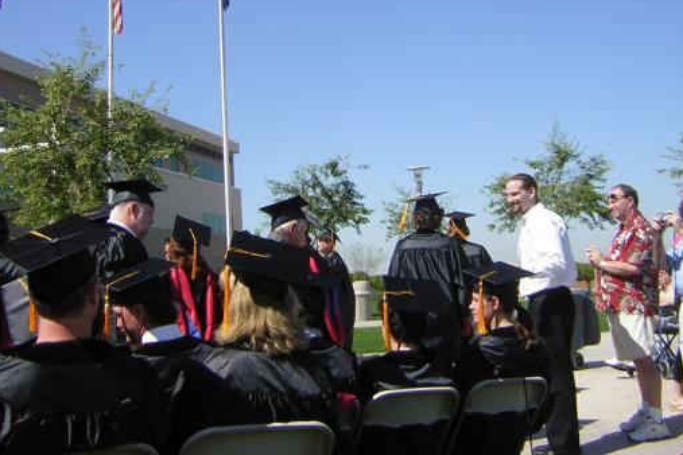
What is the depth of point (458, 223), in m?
7.325
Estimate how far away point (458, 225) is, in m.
7.325
